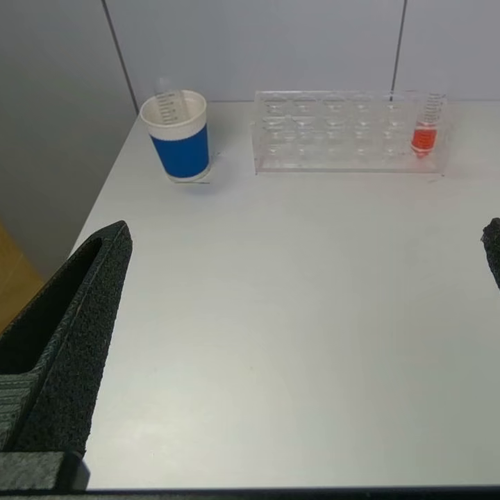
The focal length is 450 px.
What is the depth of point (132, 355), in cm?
41.8
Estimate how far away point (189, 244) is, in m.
0.510
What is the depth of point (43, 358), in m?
0.078
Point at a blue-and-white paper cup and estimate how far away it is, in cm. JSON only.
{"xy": [178, 135], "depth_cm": 52.5}
